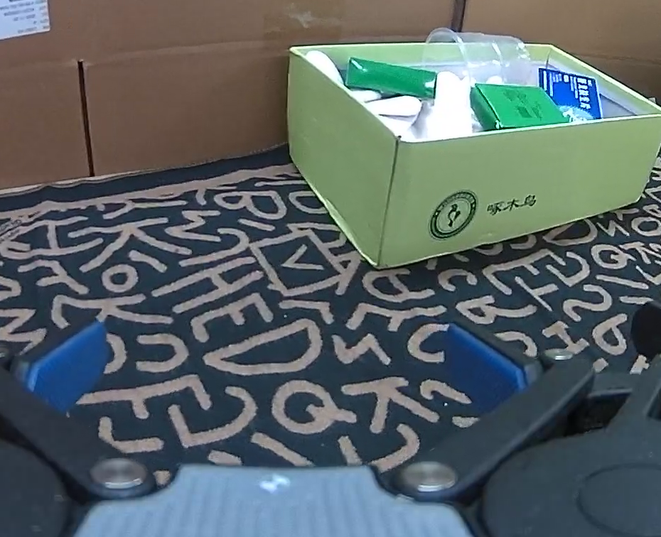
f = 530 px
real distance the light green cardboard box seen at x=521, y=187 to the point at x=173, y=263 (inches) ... 8.3
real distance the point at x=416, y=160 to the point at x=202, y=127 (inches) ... 8.0
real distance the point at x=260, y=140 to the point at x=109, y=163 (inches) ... 4.9
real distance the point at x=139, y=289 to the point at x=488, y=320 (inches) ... 7.5
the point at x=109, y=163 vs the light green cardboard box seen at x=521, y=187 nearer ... light green cardboard box seen at x=521, y=187
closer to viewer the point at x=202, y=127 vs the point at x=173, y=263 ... point at x=173, y=263
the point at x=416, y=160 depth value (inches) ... 9.9
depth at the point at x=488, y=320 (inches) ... 11.3
